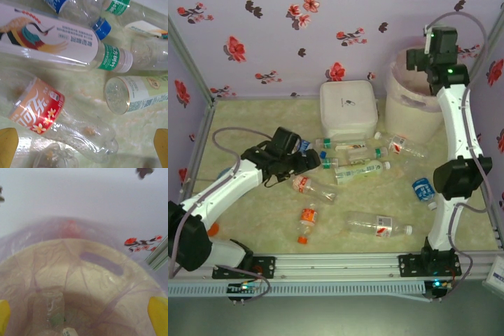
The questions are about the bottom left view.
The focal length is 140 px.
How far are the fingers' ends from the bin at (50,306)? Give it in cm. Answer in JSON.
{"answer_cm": 29.0}
